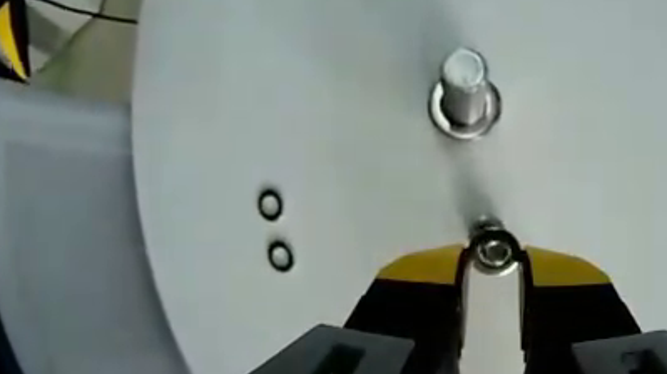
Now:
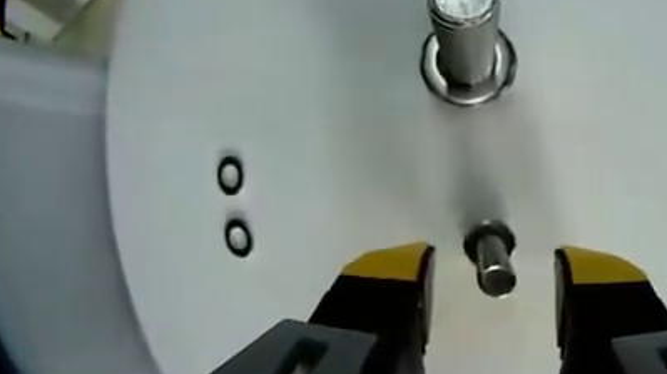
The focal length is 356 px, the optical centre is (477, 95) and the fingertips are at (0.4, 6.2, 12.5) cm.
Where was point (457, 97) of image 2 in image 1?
[457, 133]
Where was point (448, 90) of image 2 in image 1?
[450, 128]
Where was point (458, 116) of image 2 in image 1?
[459, 147]
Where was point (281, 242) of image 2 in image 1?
[321, 258]
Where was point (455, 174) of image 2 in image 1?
[459, 195]
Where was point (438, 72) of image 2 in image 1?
[442, 113]
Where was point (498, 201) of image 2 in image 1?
[496, 214]
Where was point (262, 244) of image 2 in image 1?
[303, 260]
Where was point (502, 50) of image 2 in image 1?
[490, 96]
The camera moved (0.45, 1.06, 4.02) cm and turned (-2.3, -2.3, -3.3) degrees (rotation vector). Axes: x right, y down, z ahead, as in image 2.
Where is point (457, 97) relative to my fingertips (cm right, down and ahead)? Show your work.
Match in image 1: (457, 133)
Lens distortion: small
With the camera's turn undone = (457, 133) rotated by (2.3, 2.3, 3.3) degrees = (470, 118)
Disparity in y = 118 − 97 = 21 px
Pixels from centre = 118 − 95 = 23 px
Depth = (focal length × move down − pixels from centre × move ahead) ÷ disparity = (356 × 1.06 − 23 × 4.02) ÷ 21 = (377.36 − 92.46) ÷ 21 = 284.9 ÷ 21 = 13.6 cm
Right of the camera = (x − centre x) × depth ÷ focal length = (457 − 477) × 13.6 ÷ 356 = -0.8 cm
Down from the camera = (y − centre y) × depth ÷ focal length = (97 − 95) × 13.6 ÷ 356 = 0.1 cm
Offset = (right, down, depth) − fingertips = (-0.8, 0.1, 13.6) − (0.4, 6.2, 12.5) = (-1.2, -6.1, 1.1) cm
Between the fingers? no
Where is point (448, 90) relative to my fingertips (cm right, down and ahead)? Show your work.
Match in image 1: (450, 128)
Lens distortion: small
With the camera's turn undone = (450, 128) rotated by (2.3, 2.3, 3.3) degrees = (463, 112)
Disparity in y = 112 − 90 = 22 px
Pixels from centre = 112 − 95 = 17 px
Depth = (focal length × move down − pixels from centre × move ahead) ÷ disparity = (356 × 1.06 − 17 × 4.02) ÷ 22 = (377.36 − 68.34) ÷ 22 = 309.02 ÷ 22 = 14.0 cm
Right of the camera = (x − centre x) × depth ÷ focal length = (448 − 477) × 14.0 ÷ 356 = -1.1 cm
Down from the camera = (y − centre y) × depth ÷ focal length = (90 − 95) × 14.0 ÷ 356 = -0.2 cm
Offset = (right, down, depth) − fingertips = (-1.1, -0.2, 14.0) − (0.4, 6.2, 12.5) = (-1.5, -6.4, 1.5) cm
Between the fingers? no
